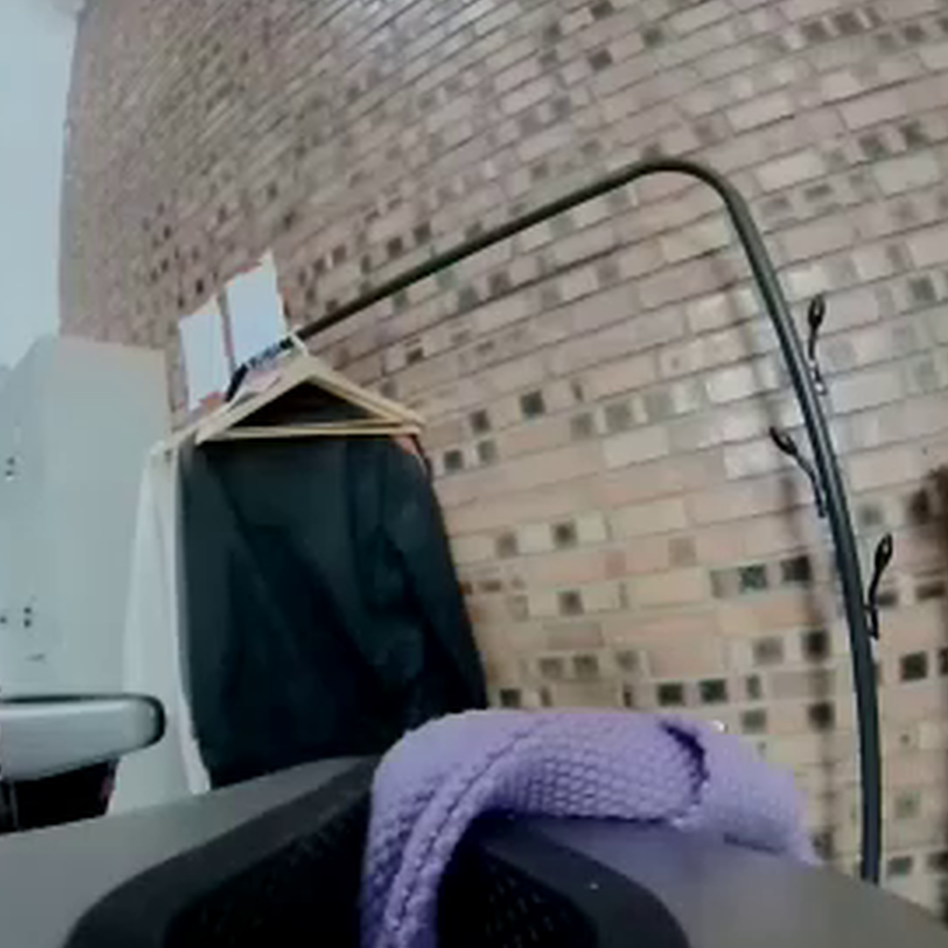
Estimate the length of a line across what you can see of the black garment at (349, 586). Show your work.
Actual span ≈ 46.7 cm
Opposite edges: (187, 620), (447, 567)
Apparent span = sqrt((447 - 187)^2 + (620 - 567)^2) = 265 px
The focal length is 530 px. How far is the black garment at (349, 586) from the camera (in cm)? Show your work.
Depth = focal length * actual span / apparent span = 530 * 46.7 / 265 = 93.4 cm
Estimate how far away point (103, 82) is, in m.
2.094
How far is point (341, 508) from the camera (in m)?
0.946
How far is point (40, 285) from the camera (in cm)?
218.1
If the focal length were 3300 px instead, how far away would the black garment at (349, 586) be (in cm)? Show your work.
Depth = focal length * actual span / apparent span = 3300 * 46.7 / 265 = 581.5 cm
